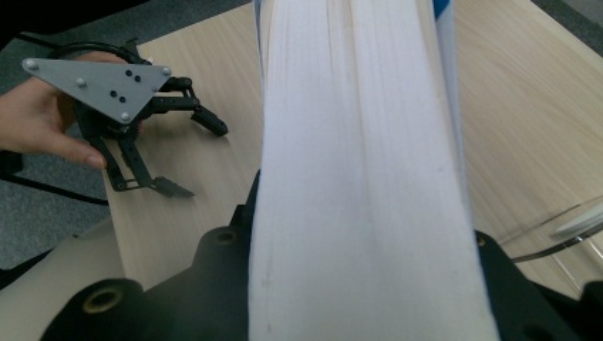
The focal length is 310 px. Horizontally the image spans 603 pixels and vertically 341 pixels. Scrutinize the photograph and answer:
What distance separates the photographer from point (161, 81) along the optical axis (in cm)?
25.6

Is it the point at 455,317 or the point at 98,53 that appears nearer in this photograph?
the point at 455,317

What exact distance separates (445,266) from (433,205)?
0.01 m

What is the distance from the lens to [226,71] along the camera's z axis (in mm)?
408

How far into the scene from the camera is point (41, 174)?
1.15m

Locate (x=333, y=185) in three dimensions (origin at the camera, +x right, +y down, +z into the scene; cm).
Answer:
(0.7, 0.3, 6.9)

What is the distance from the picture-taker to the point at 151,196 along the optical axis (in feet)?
1.12

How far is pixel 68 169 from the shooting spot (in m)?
1.15

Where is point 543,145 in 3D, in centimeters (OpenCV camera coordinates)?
(26.4, -2.6, 33.3)

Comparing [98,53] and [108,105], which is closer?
[108,105]

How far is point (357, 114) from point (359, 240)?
0.03 m

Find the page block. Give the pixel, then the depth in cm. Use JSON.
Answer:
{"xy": [356, 142], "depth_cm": 7.3}

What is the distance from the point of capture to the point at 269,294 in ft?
0.20

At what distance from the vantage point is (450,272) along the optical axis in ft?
0.20

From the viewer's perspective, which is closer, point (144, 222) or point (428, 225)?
point (428, 225)

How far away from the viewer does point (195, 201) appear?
33.6 centimetres
